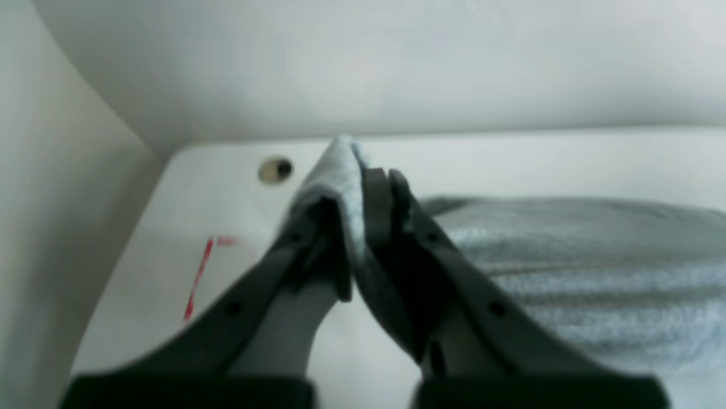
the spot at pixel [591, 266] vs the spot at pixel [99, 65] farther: the spot at pixel [99, 65]
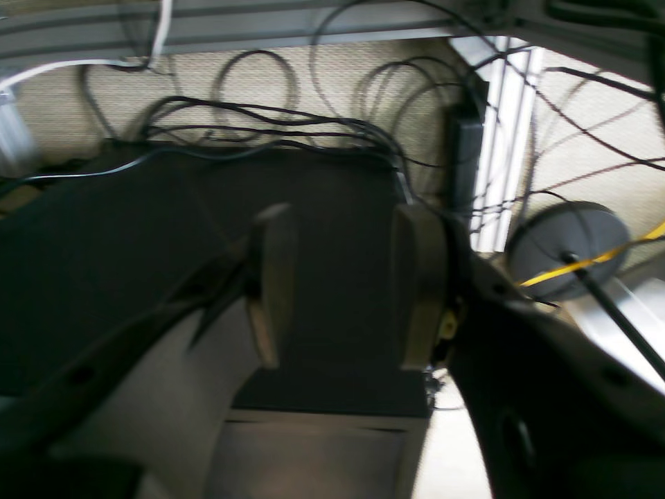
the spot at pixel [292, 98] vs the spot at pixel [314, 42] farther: the spot at pixel [292, 98]
